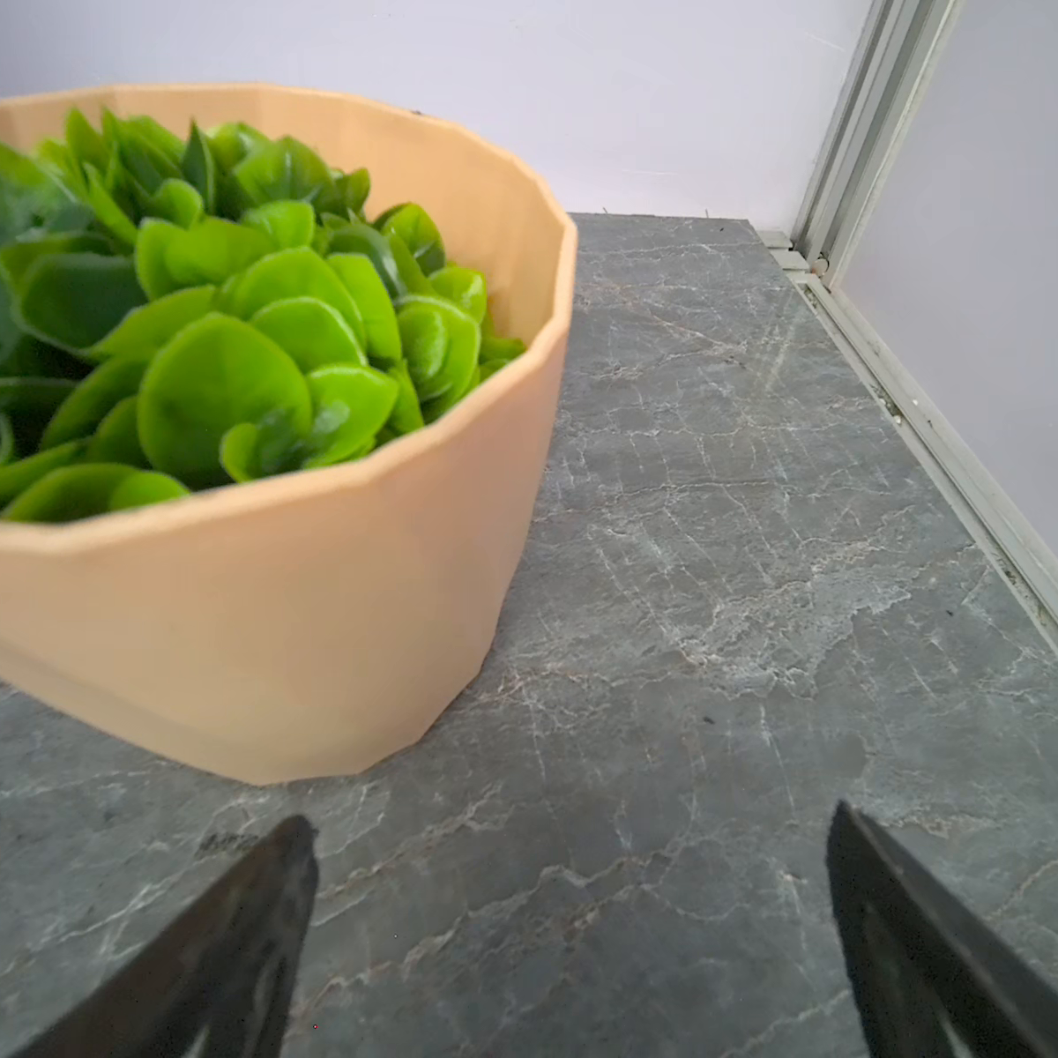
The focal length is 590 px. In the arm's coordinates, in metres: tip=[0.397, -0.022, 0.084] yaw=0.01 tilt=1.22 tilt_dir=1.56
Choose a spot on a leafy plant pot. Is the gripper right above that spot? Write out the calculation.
Leafy plant pot: at (262, 626)
Spot straight below the gripper: (549, 944)
Offset right in the image ≈ -0.048 m
Offset up in the image ≈ 0.018 m
Image right, in the arm's axes = (cos(yaw), sin(yaw)) = (cos(0.01), sin(0.01)) = (1.000, 0.010)
Image up, in the arm's axes = (-sin(yaw), cos(yaw)) = (-0.010, 1.000)
Move = offset right × image right + offset up × image up = -0.048 × (1.000, 0.010) + 0.018 × (-0.010, 1.000) = (-0.048, 0.018) m
Target = tip + move = (0.397, -0.022) + (-0.048, 0.018) = (0.349, -0.004) m
Distance to move = √((-0.048)² + 0.018²) = 0.051 m
Lined up (within 0.02 m)? 0.051 ≥ 0.02, so no
